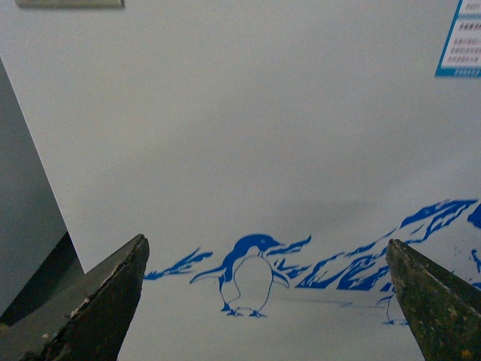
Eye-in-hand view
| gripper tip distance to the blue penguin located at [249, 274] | 21.7 centimeters |
